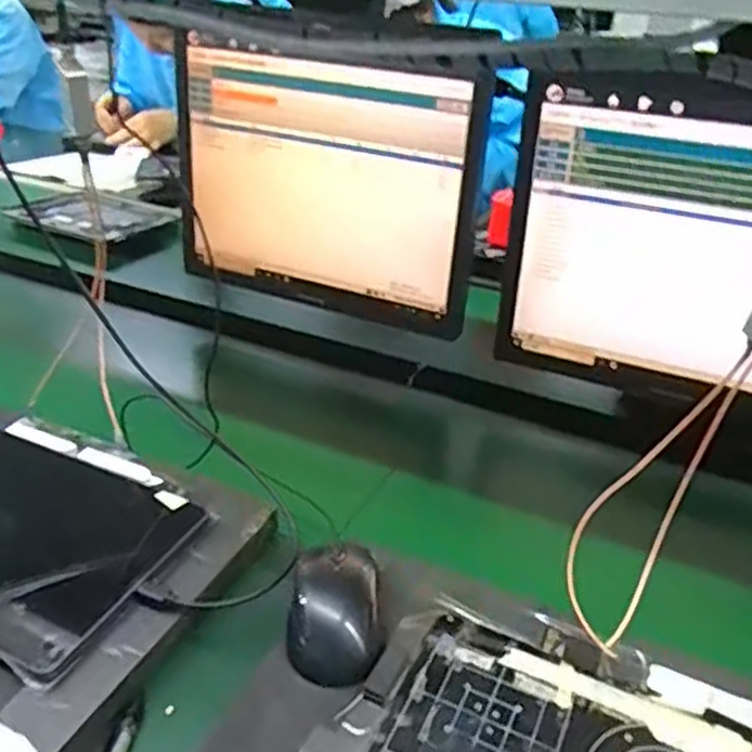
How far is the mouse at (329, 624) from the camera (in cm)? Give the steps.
Edges: (335, 544), (335, 688)
True size ≈ 9.7 cm
Apparent size = 688 − 544 = 144 px
Focal length ≈ 770 px
Distance = focal length × true size ÷ apparent size = 770 × 9.7 ÷ 144 = 51.9 cm
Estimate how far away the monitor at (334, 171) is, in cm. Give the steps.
Edges: (182, 173), (480, 173)
True size ≈ 33.7 cm
Apparent size = 480 − 182 = 298 px
Distance = focal length × true size ÷ apparent size = 770 × 33.7 ÷ 298 = 87.1 cm
